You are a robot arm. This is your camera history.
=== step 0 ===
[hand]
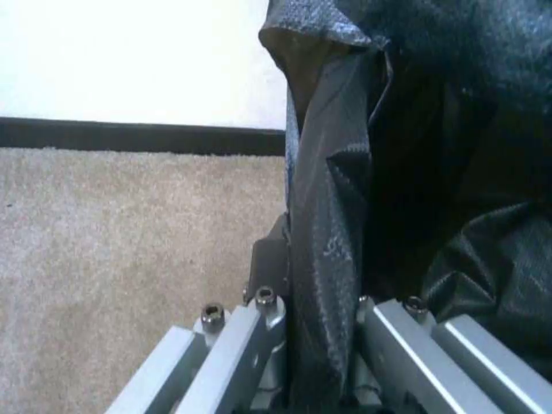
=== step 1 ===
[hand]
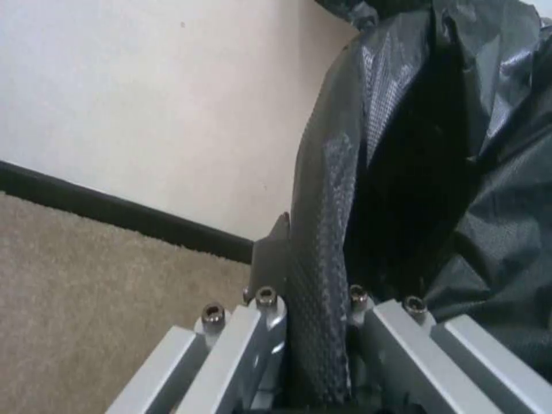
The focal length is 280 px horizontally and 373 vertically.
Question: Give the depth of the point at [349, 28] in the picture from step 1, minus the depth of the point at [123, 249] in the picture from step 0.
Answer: -3.3 inches

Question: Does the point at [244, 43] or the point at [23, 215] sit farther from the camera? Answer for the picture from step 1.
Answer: the point at [23, 215]

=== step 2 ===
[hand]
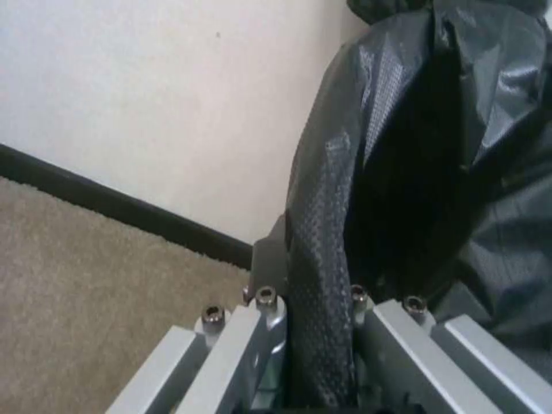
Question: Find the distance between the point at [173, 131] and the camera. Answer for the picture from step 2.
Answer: 17.9 inches

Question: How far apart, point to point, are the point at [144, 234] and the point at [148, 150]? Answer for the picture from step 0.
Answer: 6.1 inches

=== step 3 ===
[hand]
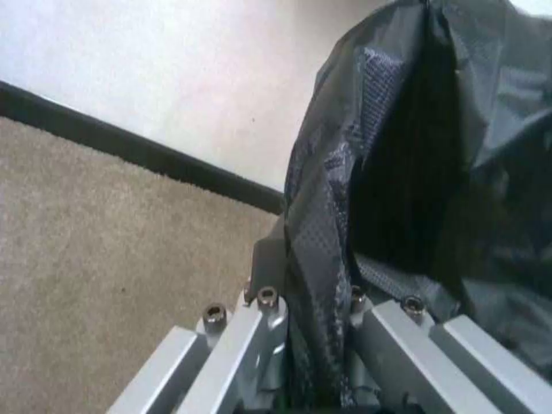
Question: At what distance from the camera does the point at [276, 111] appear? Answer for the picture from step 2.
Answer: 17.2 inches

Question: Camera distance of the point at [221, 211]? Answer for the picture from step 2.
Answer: 21.4 inches

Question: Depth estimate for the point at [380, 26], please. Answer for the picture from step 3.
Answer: 5.0 inches

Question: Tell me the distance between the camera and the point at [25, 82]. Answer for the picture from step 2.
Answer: 16.2 inches

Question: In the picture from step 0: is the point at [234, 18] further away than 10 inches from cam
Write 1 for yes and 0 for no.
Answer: 1

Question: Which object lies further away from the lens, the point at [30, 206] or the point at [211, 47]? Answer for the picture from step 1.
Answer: the point at [30, 206]

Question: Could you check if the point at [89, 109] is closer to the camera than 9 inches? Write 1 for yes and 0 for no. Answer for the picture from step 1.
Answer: 0

